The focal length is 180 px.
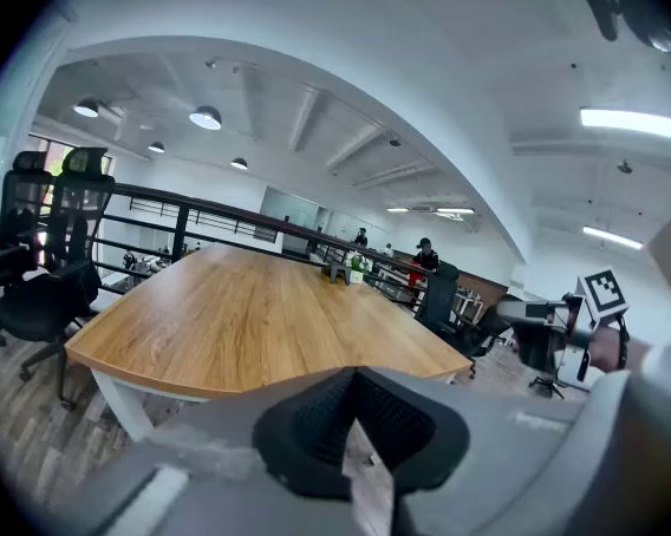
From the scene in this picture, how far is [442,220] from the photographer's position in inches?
201.84

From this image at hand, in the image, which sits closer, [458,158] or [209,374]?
[209,374]

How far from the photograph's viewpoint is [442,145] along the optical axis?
139.5 cm

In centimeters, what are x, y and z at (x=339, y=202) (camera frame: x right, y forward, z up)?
(13.0, 609.9, 231.4)

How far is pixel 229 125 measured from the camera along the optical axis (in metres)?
4.09

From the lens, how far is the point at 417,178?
166.48 inches

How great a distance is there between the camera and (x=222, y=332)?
32.2 centimetres

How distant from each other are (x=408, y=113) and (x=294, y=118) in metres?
3.56

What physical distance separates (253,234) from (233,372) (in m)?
6.10

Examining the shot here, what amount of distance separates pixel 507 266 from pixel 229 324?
568.8 centimetres

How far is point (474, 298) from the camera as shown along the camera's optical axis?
12.911ft

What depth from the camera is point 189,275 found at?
0.49 meters

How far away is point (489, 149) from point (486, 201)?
2.342ft

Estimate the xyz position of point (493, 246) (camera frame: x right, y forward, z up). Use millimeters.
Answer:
(4330, 3894, 652)

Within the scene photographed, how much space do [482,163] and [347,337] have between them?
2626 mm

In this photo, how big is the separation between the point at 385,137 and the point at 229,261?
4.00 m

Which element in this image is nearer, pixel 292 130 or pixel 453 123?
pixel 453 123

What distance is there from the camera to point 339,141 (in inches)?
163.76

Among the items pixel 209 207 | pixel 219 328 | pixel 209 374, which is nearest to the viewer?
pixel 209 374

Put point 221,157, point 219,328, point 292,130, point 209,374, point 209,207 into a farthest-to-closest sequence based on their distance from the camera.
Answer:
point 221,157 > point 292,130 > point 209,207 > point 219,328 > point 209,374

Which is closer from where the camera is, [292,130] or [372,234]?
[292,130]

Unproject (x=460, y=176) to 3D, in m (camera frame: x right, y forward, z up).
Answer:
(1.384, 1.630, 1.054)

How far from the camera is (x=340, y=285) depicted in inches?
38.16
